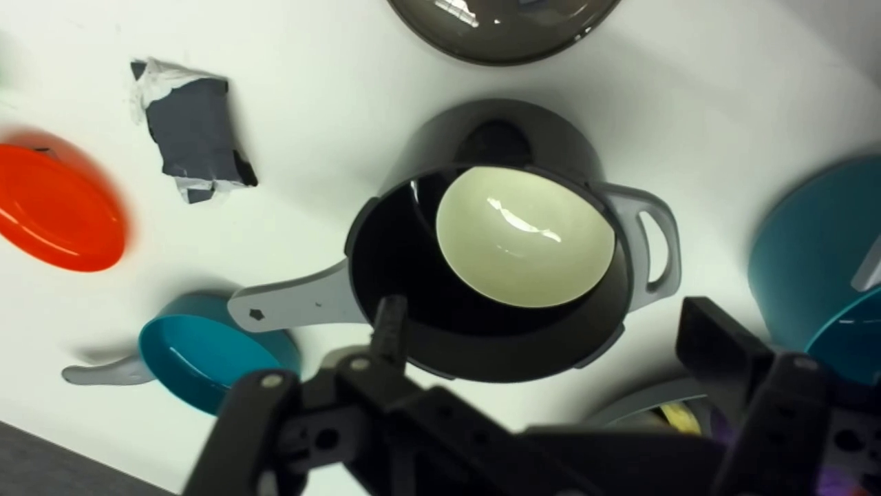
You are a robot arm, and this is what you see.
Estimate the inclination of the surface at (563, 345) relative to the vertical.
10°

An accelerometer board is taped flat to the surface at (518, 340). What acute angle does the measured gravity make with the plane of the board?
10°

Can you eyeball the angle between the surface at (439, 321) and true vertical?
21°

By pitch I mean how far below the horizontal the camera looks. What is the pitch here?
52°

